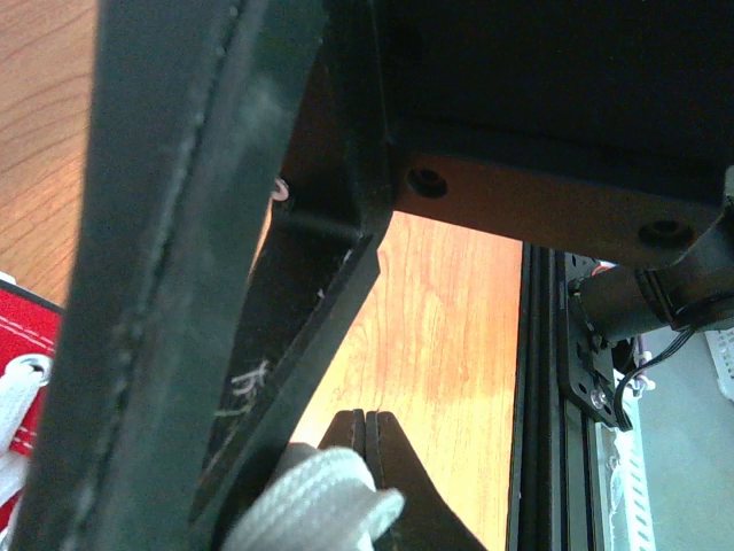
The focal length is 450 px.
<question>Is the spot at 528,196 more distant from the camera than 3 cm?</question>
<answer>yes</answer>
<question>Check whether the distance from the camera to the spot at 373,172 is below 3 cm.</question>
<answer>no</answer>
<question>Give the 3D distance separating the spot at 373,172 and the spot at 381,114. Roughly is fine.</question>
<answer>Best guess: 1 cm.</answer>
